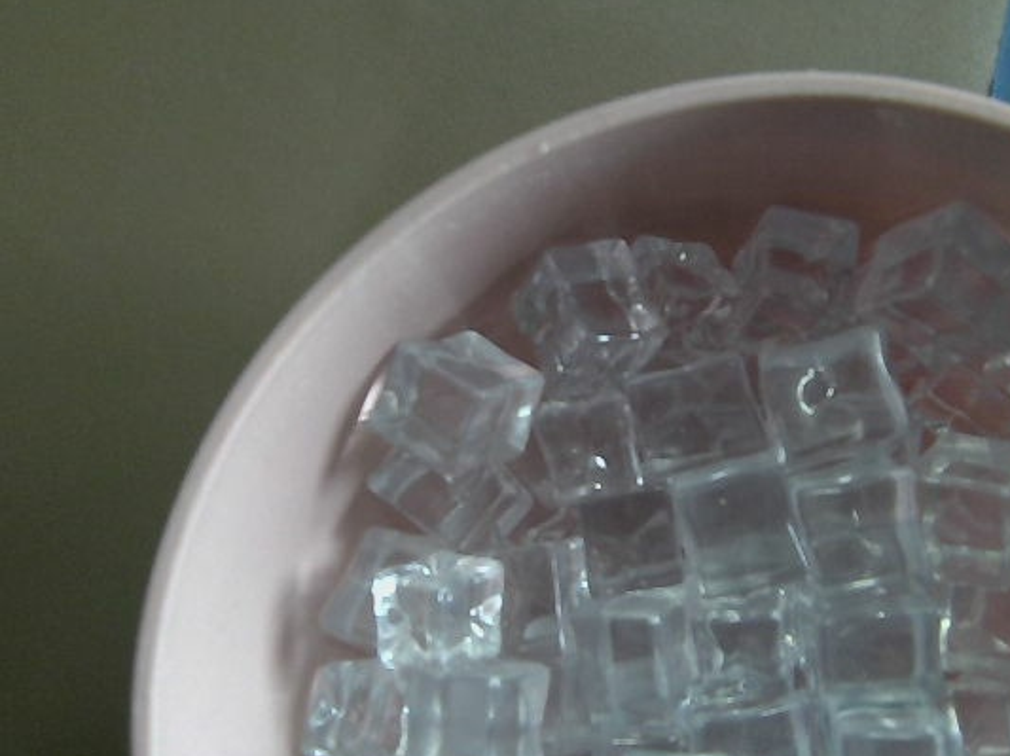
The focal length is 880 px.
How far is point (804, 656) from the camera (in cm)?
17.1
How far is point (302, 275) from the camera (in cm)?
22.0
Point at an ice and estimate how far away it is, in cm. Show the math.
Location: (830, 396)
Endpoints: (766, 411), (894, 384)
Span in the image = √((894 - 766)² + (411 - 384)²) = 131 px
Actual span ≈ 2.5 cm
Distance = focal length × actual span / span in the image = 880 × 2.5 / 131 = 16.8 cm
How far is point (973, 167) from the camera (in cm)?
14.3
